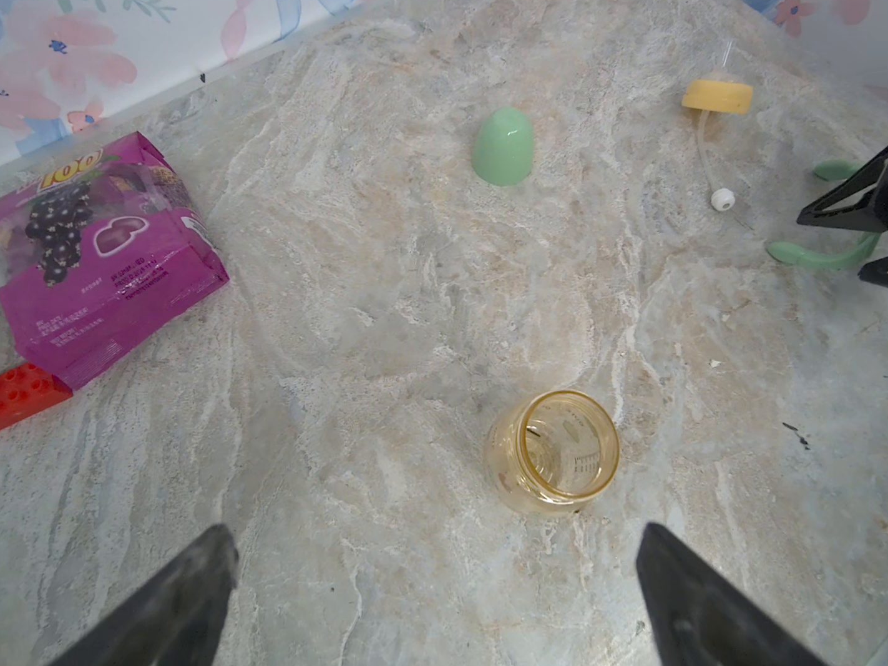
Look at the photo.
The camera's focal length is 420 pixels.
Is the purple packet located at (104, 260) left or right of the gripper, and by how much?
Close to 9.4 inches to the left.
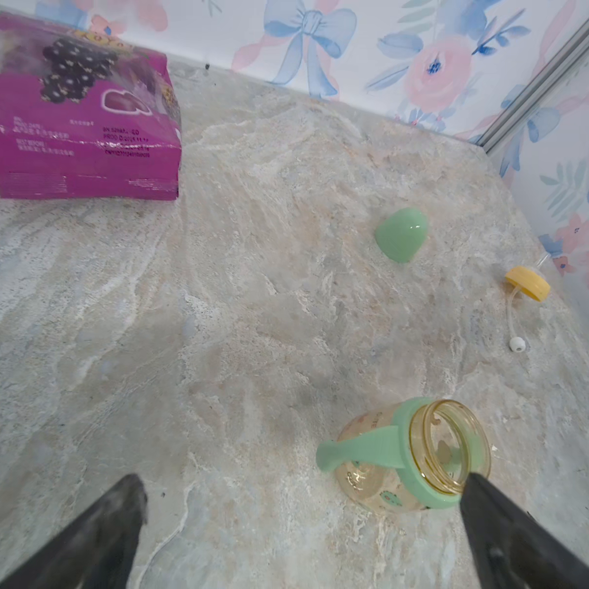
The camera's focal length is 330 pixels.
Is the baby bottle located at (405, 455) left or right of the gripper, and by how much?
Close to 2.4 inches to the right.
